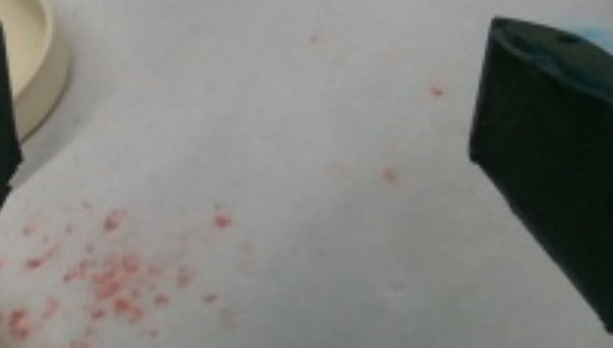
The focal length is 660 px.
Question: How far away does the point at (465, 203) sit from the point where this was shot? Report lengths in cm. Leave out the unit.
Answer: 17.2

Question: When you look at this photo, can you tell me which of the two, the point at (263, 53) or the point at (455, 203), is positioned farther away from the camera that took it?
Answer: point at (263, 53)

Question: How far back from the point at (593, 74) is the point at (276, 154) along the optical axis? Report lengths in cm. Leave out the unit.
Answer: 9.9

Question: How distant is the point at (593, 74) from the point at (465, 203)? Report lengths in cm. Leave out the unit.
Answer: 8.6

Question: The point at (83, 16) — depth? Report lengths in cm. Leave out the unit.
Answer: 22.9

Question: If I'm looking through this camera, how far away is the point at (498, 221)? Report lengths in cm. Leave out the unit.
Answer: 16.9

